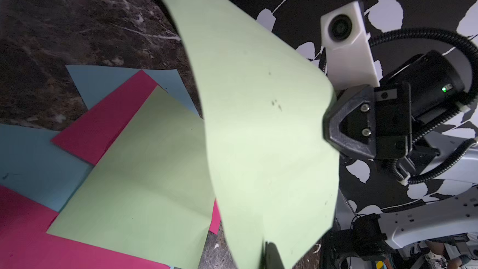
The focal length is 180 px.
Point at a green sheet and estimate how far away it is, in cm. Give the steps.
Pixel: (138, 210)
Edges: (102, 158), (205, 237)
Span in the image = sqrt((205 - 102)**2 + (237 - 158)**2) = 130 px
Real span ~ 15.3 cm
Distance = focal length * real span / span in the image = 180 * 15.3 / 130 = 21.2 cm
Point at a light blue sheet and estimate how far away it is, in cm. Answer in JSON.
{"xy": [41, 172], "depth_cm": 16.3}
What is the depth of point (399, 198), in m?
0.73
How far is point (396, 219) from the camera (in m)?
0.40
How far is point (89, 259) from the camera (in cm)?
16.5
